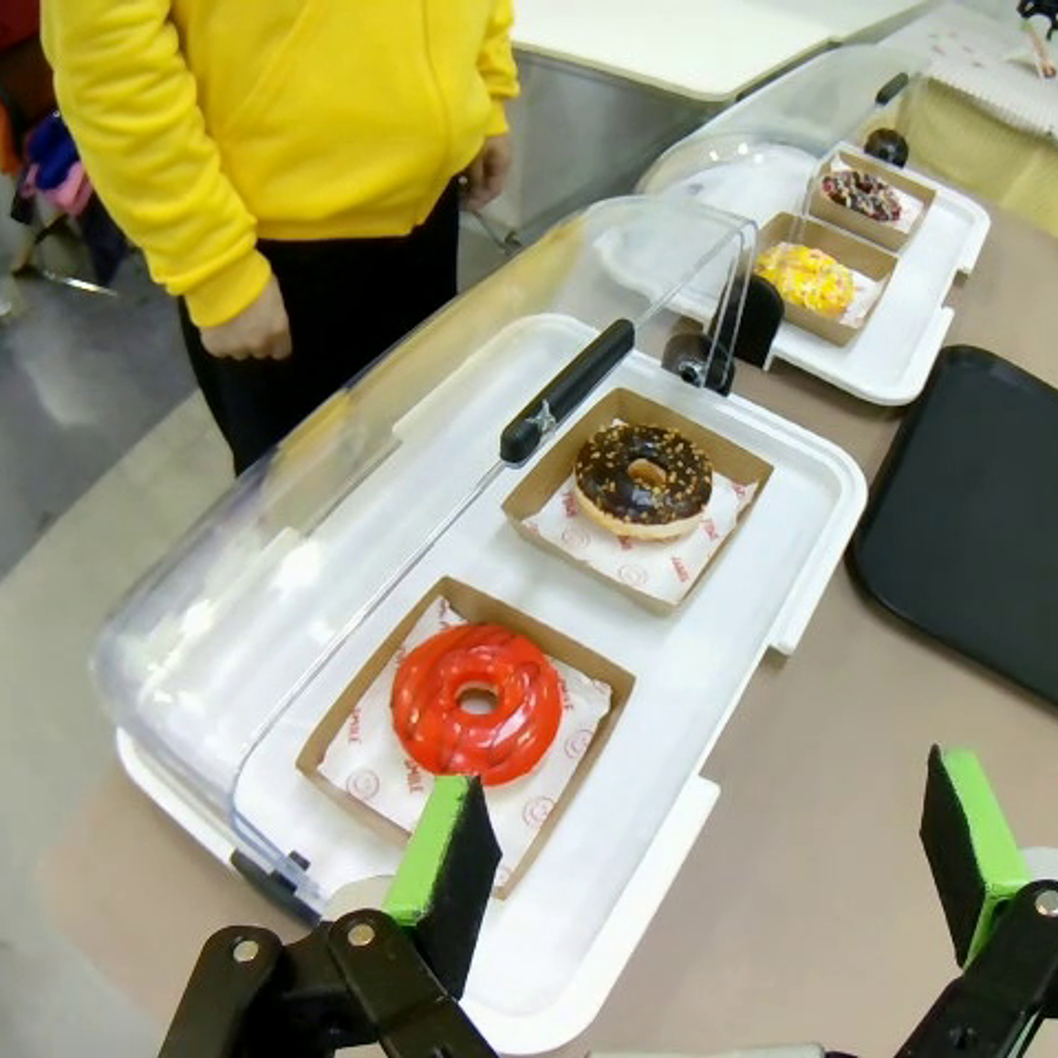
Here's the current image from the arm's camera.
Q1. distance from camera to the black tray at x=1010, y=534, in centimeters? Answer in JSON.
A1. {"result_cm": 59.0}

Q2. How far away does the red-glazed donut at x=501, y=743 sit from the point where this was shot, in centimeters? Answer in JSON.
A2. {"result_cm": 39.3}

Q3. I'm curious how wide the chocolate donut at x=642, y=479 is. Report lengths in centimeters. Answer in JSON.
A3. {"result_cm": 9.0}

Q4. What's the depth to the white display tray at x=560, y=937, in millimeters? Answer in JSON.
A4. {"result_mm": 368}

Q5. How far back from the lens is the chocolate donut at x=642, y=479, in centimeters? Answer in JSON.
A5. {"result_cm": 52.4}

